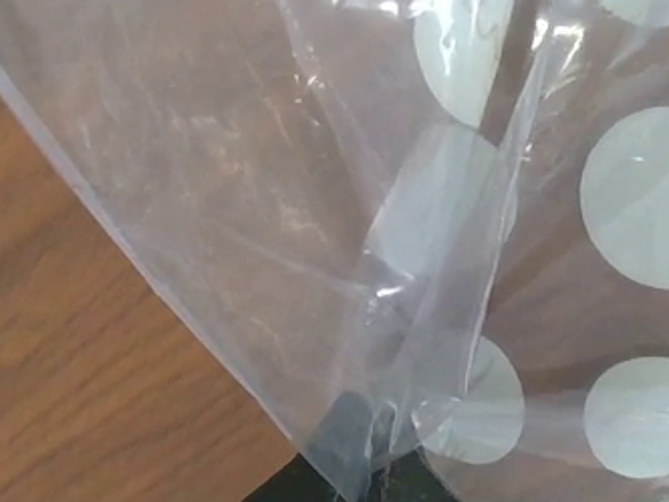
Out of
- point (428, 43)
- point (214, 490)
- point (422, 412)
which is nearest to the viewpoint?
point (428, 43)

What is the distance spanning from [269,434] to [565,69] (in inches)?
4.03

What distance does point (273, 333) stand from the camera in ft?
0.557

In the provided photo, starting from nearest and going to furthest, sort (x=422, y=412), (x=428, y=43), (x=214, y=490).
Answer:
(x=428, y=43) → (x=422, y=412) → (x=214, y=490)

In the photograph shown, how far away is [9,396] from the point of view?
0.202m

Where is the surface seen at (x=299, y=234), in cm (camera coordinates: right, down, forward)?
(-0.7, -0.3, 15.9)

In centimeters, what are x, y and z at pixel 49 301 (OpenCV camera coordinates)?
(-6.4, 1.2, 18.5)

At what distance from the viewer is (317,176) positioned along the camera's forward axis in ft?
0.503

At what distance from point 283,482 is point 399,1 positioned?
0.274 feet

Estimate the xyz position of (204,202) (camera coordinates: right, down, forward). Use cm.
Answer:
(-2.6, -1.0, 16.4)

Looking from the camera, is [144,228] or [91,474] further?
[91,474]

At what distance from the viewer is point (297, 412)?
17.4cm

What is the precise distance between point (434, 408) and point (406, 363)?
0.036 ft

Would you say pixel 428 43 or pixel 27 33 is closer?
pixel 428 43

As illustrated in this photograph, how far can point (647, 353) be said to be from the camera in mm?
145

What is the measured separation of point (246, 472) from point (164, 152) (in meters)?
0.077

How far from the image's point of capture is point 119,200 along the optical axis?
169mm

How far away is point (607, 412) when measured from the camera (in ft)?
0.495

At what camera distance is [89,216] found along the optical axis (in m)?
0.173

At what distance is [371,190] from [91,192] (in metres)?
0.061

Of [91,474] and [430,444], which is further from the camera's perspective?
[91,474]

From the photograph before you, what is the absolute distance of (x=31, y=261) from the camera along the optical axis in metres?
0.183
